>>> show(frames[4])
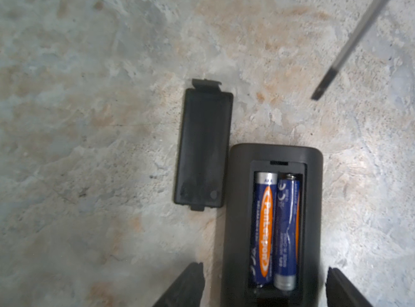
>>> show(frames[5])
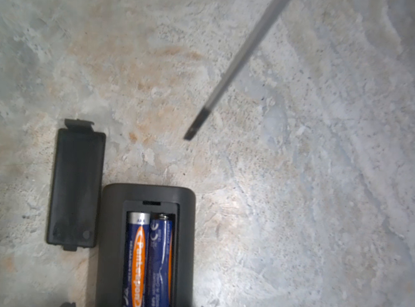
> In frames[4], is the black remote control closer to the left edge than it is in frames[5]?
no
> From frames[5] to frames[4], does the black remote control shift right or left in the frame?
right
